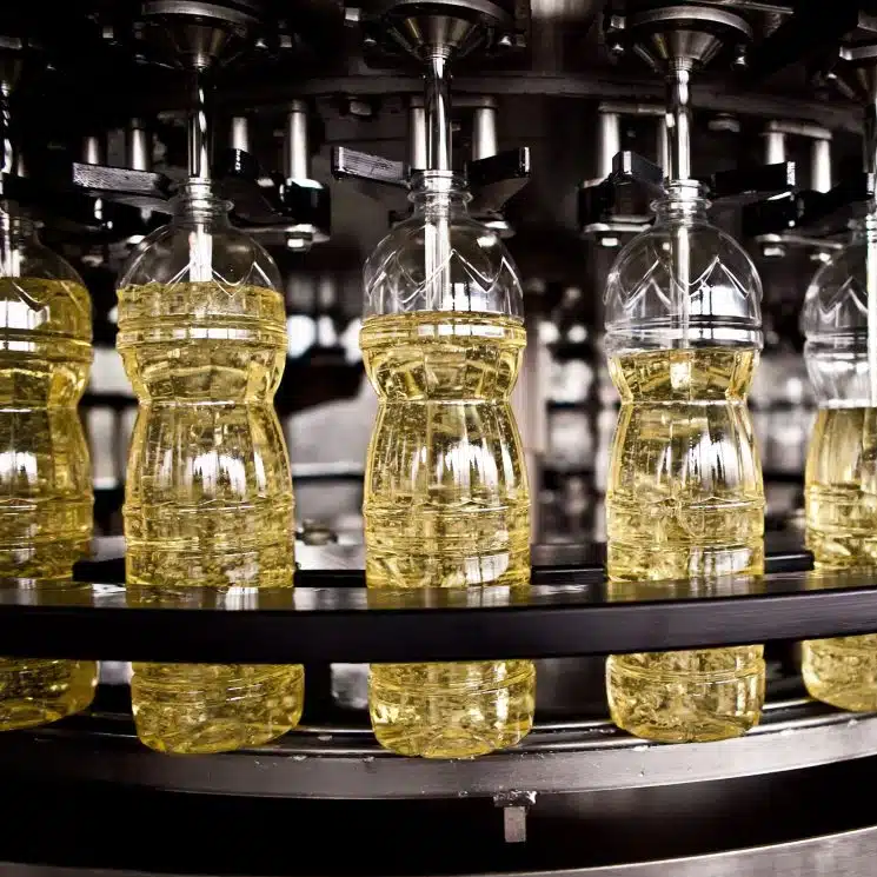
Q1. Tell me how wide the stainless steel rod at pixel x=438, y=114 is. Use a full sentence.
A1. In reality, the stainless steel rod at pixel x=438, y=114 is 1.1 cm wide.

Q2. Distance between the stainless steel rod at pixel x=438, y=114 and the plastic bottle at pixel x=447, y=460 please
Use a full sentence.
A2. The Euclidean distance from the stainless steel rod at pixel x=438, y=114 to the plastic bottle at pixel x=447, y=460 measures 16.7 cm.

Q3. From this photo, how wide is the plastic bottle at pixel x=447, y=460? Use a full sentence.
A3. The width of the plastic bottle at pixel x=447, y=460 is 7.3 cm.

